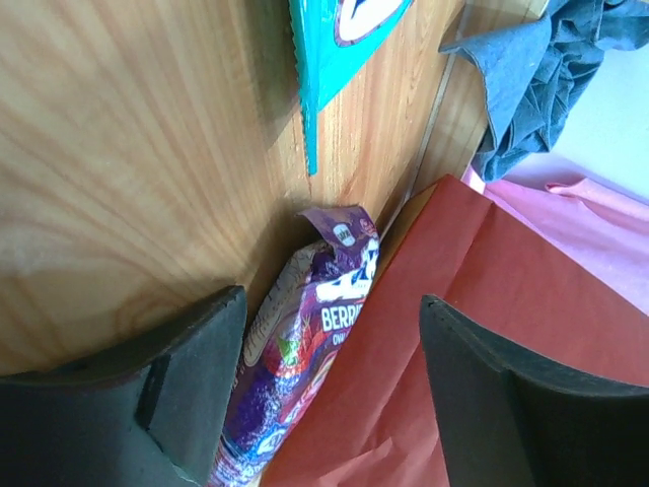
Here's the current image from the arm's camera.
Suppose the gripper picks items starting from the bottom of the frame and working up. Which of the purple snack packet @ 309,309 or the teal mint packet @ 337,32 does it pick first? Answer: the purple snack packet
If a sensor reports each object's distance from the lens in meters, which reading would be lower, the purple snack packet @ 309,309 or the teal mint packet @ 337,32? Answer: the teal mint packet
